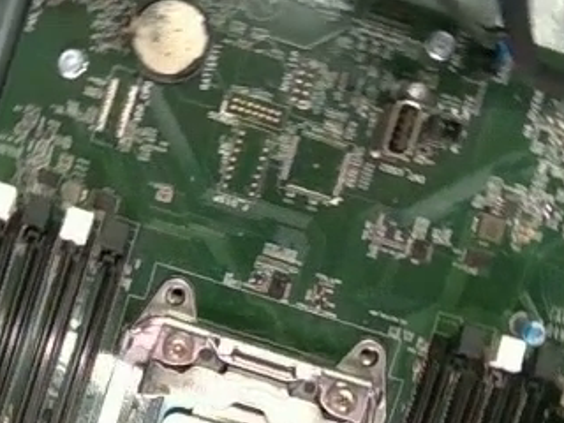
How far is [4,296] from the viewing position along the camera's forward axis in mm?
188

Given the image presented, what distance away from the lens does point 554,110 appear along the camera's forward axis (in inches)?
8.01

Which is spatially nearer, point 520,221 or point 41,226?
point 41,226

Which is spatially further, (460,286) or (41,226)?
(460,286)

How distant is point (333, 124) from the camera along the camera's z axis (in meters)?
0.197

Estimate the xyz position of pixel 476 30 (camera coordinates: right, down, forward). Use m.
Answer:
(0.055, -0.052, 0.203)

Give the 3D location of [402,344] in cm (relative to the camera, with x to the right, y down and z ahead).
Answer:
(3.4, 3.8, 20.3)

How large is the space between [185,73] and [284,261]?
5.9 centimetres

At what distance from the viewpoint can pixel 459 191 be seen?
0.662 ft

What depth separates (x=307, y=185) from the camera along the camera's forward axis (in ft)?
0.647

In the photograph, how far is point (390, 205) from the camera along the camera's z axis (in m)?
0.200

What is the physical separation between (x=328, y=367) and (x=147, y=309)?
0.173 feet

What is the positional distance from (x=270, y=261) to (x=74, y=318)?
57mm

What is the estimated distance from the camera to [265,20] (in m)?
0.193

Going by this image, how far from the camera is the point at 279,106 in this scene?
19.5cm

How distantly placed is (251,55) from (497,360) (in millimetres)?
104

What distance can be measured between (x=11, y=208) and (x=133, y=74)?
0.050 metres

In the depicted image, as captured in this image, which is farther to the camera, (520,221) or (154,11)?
(520,221)

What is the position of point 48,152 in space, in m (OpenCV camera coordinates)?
(-0.065, -0.016, 0.189)

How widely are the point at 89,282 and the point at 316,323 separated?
0.065 m

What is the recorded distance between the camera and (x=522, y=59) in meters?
0.176
